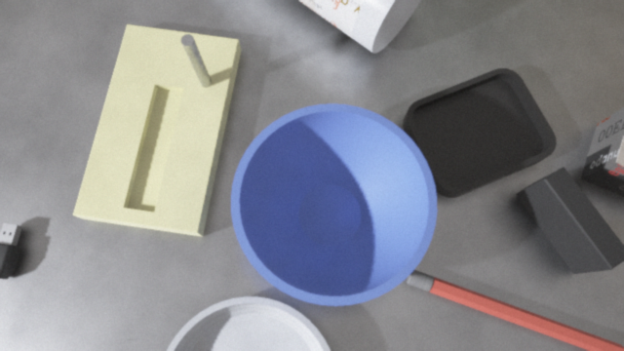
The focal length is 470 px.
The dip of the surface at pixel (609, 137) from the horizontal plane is 90 deg.
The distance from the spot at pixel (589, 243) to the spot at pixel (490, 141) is 3.2 inches.
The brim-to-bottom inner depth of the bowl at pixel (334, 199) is 1.7 inches.
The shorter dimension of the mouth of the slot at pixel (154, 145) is 0.7 inches.
